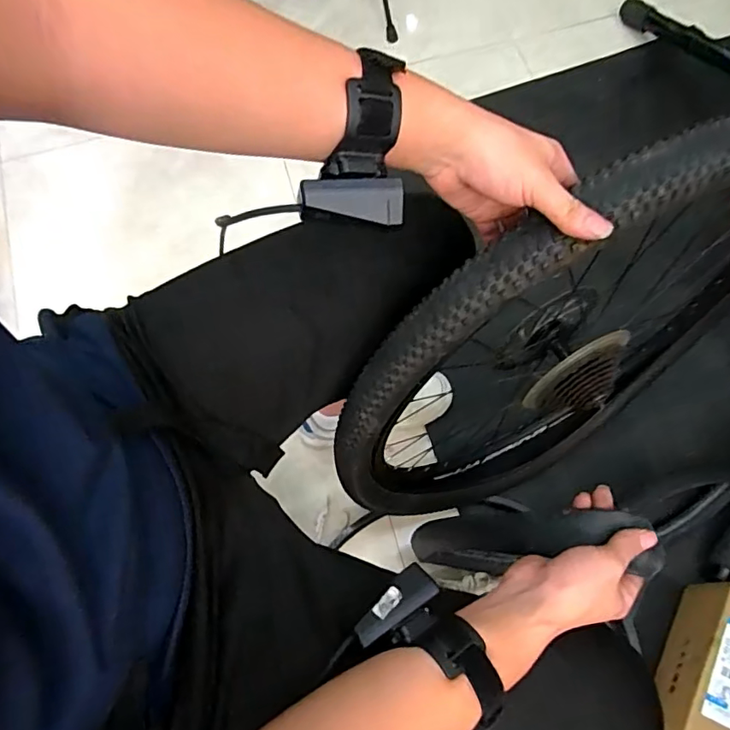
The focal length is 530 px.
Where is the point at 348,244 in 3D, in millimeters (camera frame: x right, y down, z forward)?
(-14, -106, 493)

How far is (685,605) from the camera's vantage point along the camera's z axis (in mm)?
804

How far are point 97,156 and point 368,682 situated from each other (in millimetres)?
1355

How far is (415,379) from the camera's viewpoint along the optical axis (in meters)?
0.464

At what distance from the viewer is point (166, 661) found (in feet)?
1.062

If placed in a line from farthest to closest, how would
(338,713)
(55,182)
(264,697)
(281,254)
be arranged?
(55,182)
(281,254)
(264,697)
(338,713)

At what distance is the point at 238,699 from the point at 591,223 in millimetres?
409

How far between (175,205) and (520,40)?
970 mm

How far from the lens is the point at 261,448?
1.647 ft

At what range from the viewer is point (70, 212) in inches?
51.84

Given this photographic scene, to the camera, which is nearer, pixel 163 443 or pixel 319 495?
pixel 163 443

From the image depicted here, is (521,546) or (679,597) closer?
(521,546)

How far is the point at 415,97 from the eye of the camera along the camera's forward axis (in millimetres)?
353

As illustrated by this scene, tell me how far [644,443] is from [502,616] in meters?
0.784

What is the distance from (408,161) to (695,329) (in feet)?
2.184

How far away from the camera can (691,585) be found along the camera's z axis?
2.701ft

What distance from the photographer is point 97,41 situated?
0.891 feet

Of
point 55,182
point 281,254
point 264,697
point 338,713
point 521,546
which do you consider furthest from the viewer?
point 55,182

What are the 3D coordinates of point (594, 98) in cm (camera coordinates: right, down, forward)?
(57.8, -65.8, 139.4)

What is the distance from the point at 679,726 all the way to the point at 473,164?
788mm

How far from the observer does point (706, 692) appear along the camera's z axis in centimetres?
67.4

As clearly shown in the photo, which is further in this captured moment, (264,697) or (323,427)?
(323,427)

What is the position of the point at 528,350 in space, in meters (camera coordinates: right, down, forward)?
(0.220, -0.017, 0.709)
